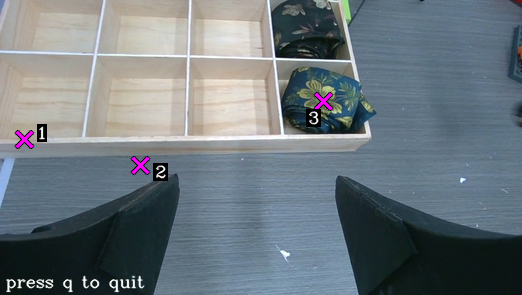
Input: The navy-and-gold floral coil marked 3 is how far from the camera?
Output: The camera is 30.8 centimeters from the navy-and-gold floral coil marked 3.
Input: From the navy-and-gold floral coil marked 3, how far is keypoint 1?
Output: Looks like 32.7 centimeters.
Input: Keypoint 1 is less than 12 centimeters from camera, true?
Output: No.
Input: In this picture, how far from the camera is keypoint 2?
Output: Around 32.8 centimeters.
